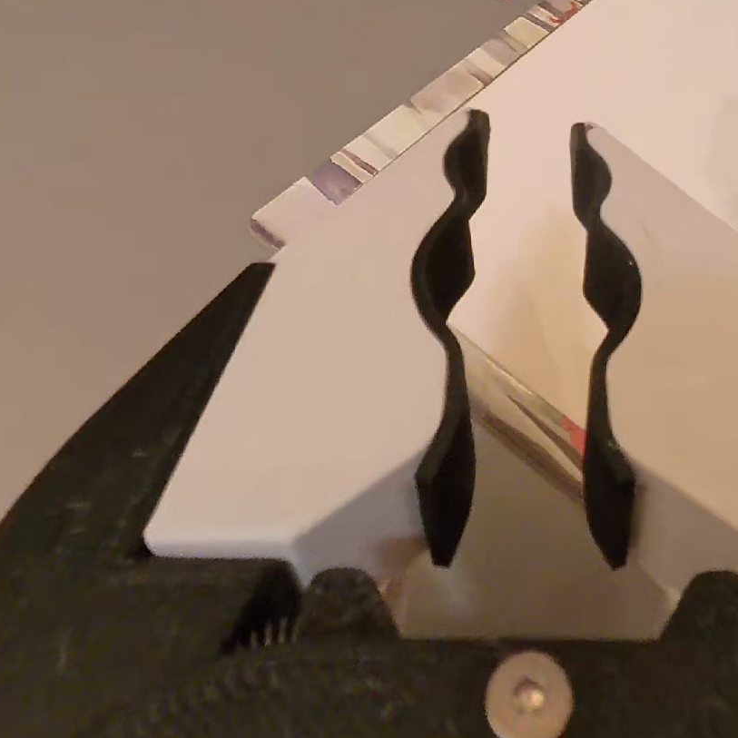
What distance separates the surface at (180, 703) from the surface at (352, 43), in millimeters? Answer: Approximately 222 mm.
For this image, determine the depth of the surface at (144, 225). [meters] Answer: Approximately 0.203 m.
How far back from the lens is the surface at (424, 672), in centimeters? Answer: Approximately 5.8 cm.
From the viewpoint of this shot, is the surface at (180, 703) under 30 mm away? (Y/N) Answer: N.
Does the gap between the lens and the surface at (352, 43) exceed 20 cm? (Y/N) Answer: Y.
